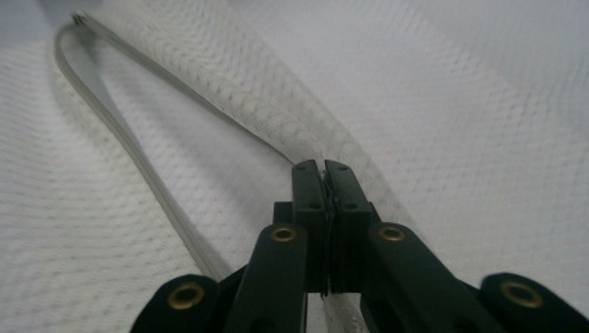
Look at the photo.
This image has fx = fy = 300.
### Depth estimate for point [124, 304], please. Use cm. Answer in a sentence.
Along the camera's viewing axis, point [124, 304] is 10.8 cm out.

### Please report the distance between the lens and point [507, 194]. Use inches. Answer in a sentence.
Point [507, 194] appears at a camera distance of 6.3 in.

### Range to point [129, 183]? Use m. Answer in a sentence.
Point [129, 183] lies at roughly 0.152 m from the camera.

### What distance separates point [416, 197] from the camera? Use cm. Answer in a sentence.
In this image, the depth of point [416, 197] is roughly 15.9 cm.

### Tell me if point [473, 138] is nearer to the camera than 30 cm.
Yes.

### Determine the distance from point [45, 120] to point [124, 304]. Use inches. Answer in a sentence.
Taking depth into account, point [45, 120] and point [124, 304] are 5.1 in apart.

